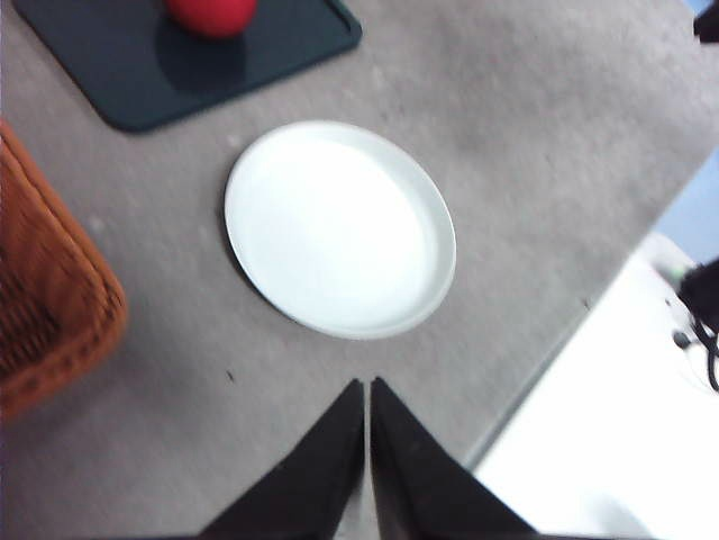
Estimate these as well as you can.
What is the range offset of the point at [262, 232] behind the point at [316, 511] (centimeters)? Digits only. 31.5
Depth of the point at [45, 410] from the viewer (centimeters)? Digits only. 29.5
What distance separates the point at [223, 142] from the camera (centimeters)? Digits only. 41.4
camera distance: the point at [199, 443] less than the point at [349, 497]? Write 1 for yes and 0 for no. 0
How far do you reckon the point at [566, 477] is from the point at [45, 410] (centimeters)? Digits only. 35.8
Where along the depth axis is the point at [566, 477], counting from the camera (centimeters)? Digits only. 39.0
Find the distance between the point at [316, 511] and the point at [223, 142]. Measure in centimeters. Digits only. 38.5
